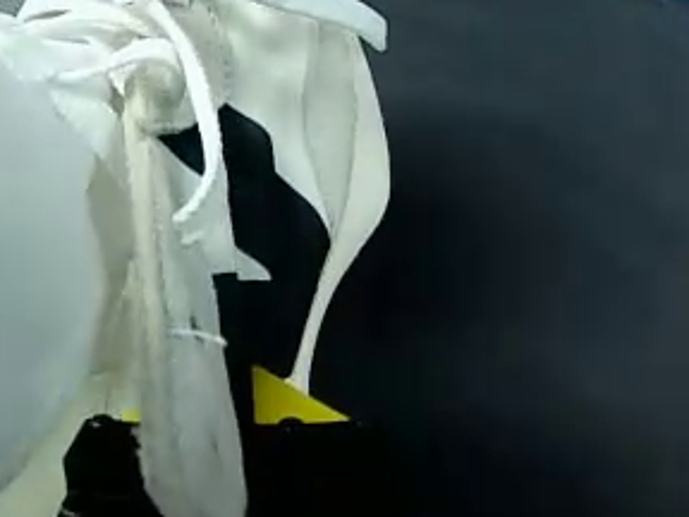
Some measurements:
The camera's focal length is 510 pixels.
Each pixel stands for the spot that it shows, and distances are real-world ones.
Query: What distance separates the spot at pixel (589, 374) from the spot at pixel (529, 161)? Answer in a sentence.
Result: From the spot at pixel (589, 374) to the spot at pixel (529, 161) it is 11.2 centimetres.
Query: Tell me the distance from the camera to the spot at pixel (522, 293). Answer in a sentence.
Result: The spot at pixel (522, 293) sits 23.1 centimetres from the camera.
Query: Range to the spot at pixel (486, 400)? Answer in a sentence.
Result: The spot at pixel (486, 400) appears at a camera distance of 21.7 centimetres.
